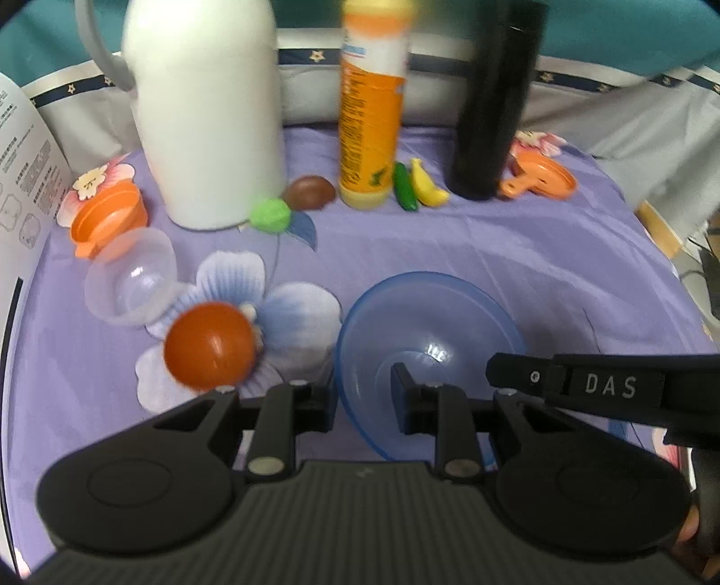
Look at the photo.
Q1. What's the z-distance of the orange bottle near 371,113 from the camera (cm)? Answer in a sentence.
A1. In camera coordinates, the orange bottle near 371,113 has a depth of 24.4 cm.

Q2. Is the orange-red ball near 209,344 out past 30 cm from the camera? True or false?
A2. false

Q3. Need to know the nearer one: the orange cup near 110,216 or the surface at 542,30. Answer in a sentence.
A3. Out of the orange cup near 110,216 and the surface at 542,30, closest to the camera is the surface at 542,30.

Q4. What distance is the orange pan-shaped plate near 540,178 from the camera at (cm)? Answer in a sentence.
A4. The camera sees the orange pan-shaped plate near 540,178 at a depth of 39.1 cm.

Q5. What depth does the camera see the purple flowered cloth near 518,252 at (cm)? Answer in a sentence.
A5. The purple flowered cloth near 518,252 lies at roughly 30.6 cm from the camera.

